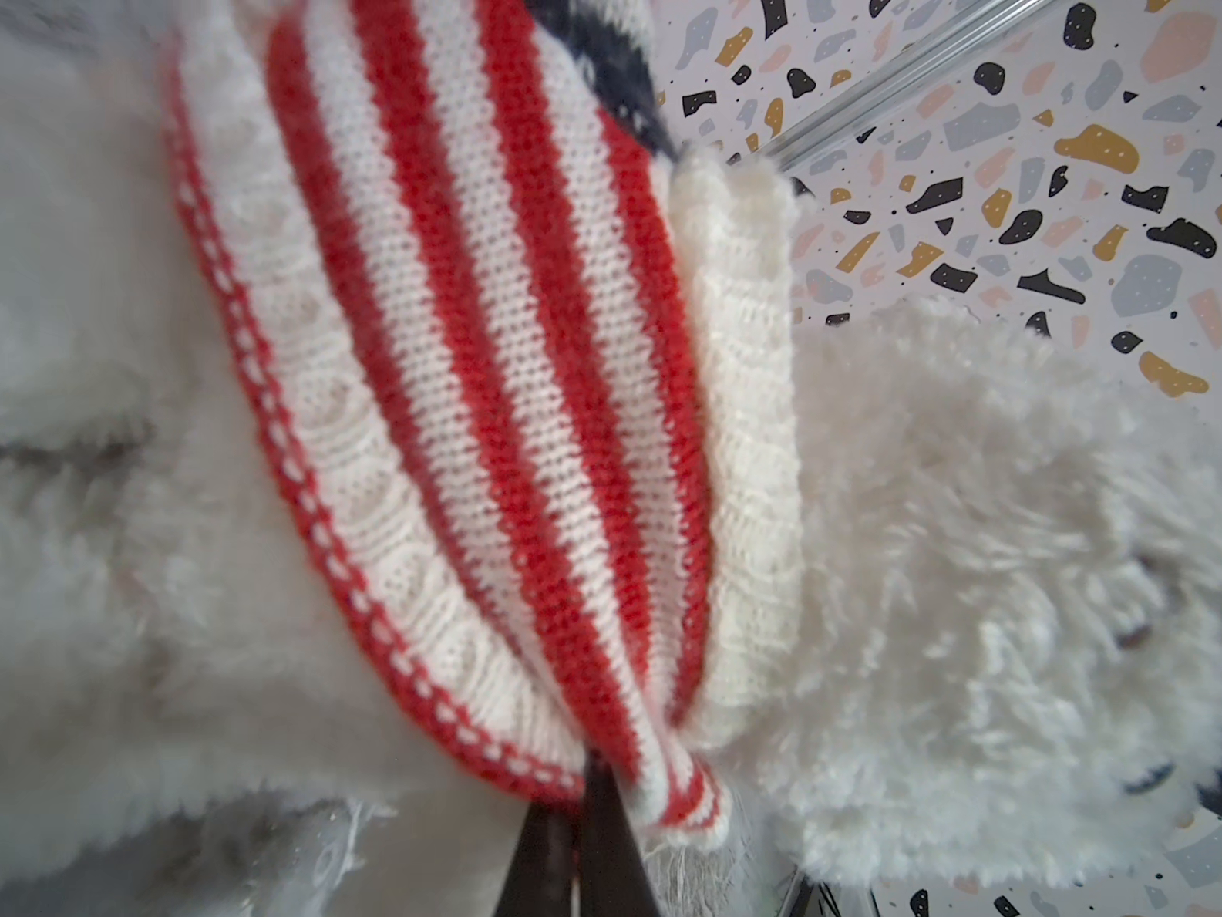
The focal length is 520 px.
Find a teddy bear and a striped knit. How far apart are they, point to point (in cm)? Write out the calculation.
Teddy bear: pixel (369, 473), depth ≈ 7.0 cm
Striped knit: pixel (421, 197), depth ≈ 6.9 cm
Offset across the image ≈ 3.5 cm
Depth offset = 7.0 - 6.9 = 0.1 cm
Distance = √(offset across the image² + depth offset²) = √(3.5² + 0.1²) = 3.5 cm
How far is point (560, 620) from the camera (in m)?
0.078
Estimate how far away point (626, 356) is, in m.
0.077
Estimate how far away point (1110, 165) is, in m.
0.555
